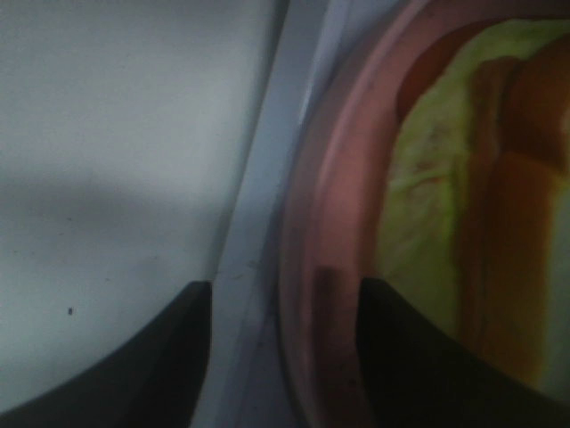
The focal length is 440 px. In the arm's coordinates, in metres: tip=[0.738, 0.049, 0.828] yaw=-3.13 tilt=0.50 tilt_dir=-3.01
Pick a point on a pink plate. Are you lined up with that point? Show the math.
Pink plate: at (337, 262)
Going straight down, the gripper lands at: (285, 311)
Gap right in the image ≈ 0.026 m
Gap up in the image ≈ 0.003 m
Image right, in the arm's axes = (cos(yaw), sin(yaw)) = (cos(-3.13), sin(-3.13)) = (-1.000, -0.012)
Image up, in the arm's axes = (-sin(yaw), cos(yaw)) = (0.012, -1.000)
Move = gap right × image right + gap up × image up = 0.026 × (-1.000, -0.012) + 0.003 × (0.012, -1.000) = (-0.026, -0.003) m
Target = tip + move = (0.738, 0.049) + (-0.026, -0.003) = (0.712, 0.046) m
Distance to move = √((-0.026)² + (-0.003)²) = 0.026 m
Lined up (within 0.02 m)? 0.026 ≥ 0.02, so no
